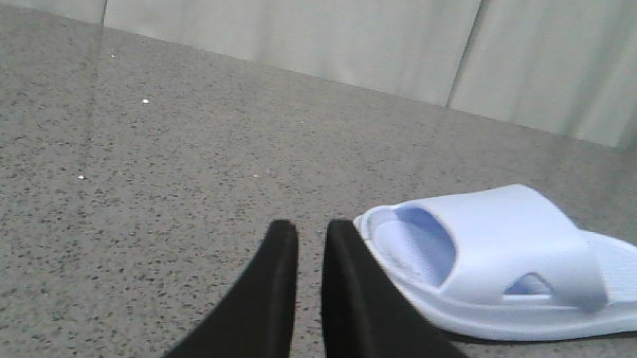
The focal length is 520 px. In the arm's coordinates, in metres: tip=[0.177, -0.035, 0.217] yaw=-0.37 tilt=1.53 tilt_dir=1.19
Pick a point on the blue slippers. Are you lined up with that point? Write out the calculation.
Blue slippers: pixel (504, 263)
Spot straight below the gripper: below the picture
Error right in the picture ~ 0.128 m
Error up in the picture ~ 0.129 m
Picture right, in the arm's axes = (cos(yaw), sin(yaw)) = (cos(-0.37), sin(-0.37)) = (0.932, -0.362)
Picture up, in the arm's axes = (-sin(yaw), cos(yaw)) = (0.362, 0.932)
Move = error right * picture right + error up * picture up = 0.128 * (0.932, -0.362) + 0.129 * (0.362, 0.932) = (0.166, 0.074) m
Target = tip + move = (0.177, -0.035) + (0.166, 0.074) = (0.343, 0.039) m
Length of the move = sqrt(0.166**2 + 0.074**2) = 0.182 m
Lined up (within 0.02 m)? 0.182 >= 0.02, so no
